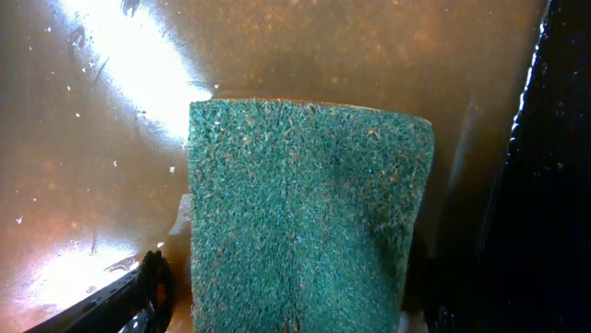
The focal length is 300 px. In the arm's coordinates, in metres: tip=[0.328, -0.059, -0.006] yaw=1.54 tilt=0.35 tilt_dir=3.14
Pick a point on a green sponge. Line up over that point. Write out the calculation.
Green sponge: at (305, 213)
Going straight down, the gripper lands at: (293, 273)
Error right in the picture ≈ 0.002 m
Error up in the picture ≈ 0.024 m
Picture right, in the arm's axes = (cos(yaw), sin(yaw)) = (cos(1.54), sin(1.54)) = (0.031, 1.000)
Picture up, in the arm's axes = (-sin(yaw), cos(yaw)) = (-1.000, 0.031)
Move = error right * picture right + error up * picture up = 0.002 * (0.031, 1.000) + 0.024 * (-1.000, 0.031) = (-0.024, 0.003) m
Goal = tip + move = (0.328, -0.059) + (-0.024, 0.003) = (0.304, -0.056) m
Length of the move = sqrt((-0.024)^2 + 0.003^2) = 0.024 m
Lined up already (within 0.02 m)? 0.024 >= 0.02, so no
